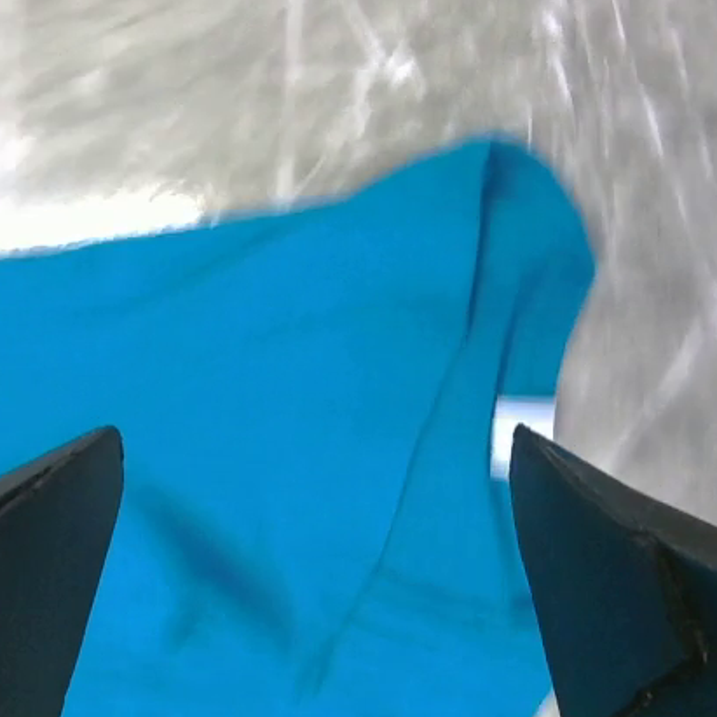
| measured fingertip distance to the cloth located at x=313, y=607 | 0.186 meters |
